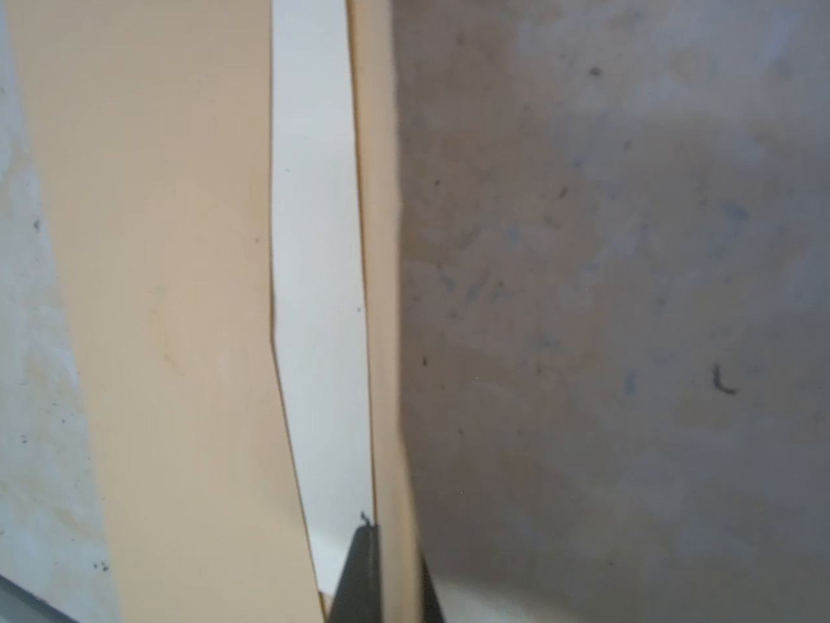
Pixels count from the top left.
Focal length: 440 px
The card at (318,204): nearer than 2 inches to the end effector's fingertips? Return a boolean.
false

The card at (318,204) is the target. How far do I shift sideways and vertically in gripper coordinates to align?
left by 0.6 inches, then up by 2.3 inches

